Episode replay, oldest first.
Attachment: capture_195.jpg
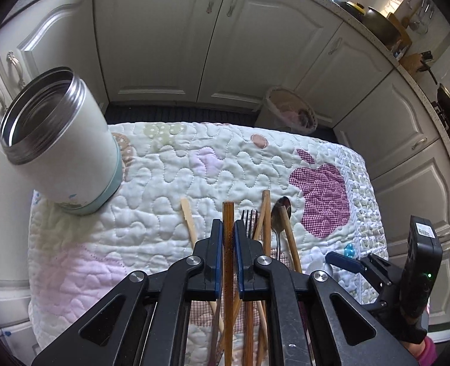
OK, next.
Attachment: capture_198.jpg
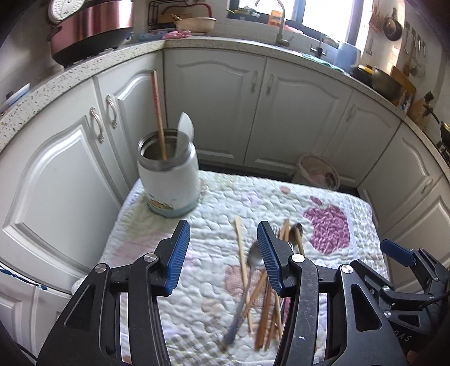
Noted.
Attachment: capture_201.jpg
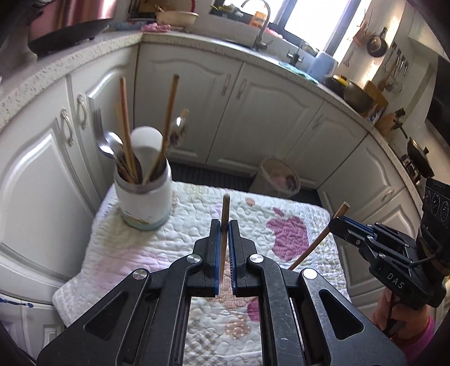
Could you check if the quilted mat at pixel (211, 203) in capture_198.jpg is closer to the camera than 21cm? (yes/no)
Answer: No
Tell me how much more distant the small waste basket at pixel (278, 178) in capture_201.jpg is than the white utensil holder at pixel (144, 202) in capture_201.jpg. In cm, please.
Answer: ~79.2cm
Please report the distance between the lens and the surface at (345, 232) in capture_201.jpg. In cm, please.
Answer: ~13.6cm
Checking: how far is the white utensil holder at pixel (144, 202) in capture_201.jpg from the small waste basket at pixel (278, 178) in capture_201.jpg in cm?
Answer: ~91.8cm
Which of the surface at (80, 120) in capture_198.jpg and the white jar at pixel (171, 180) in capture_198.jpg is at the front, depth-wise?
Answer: The white jar at pixel (171, 180) in capture_198.jpg
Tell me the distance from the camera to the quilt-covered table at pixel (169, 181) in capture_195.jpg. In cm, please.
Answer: ~19.9cm
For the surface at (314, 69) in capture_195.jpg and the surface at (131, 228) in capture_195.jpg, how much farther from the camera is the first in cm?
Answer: ~48.2cm
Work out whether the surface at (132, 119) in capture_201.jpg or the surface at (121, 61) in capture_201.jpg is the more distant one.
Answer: The surface at (132, 119) in capture_201.jpg
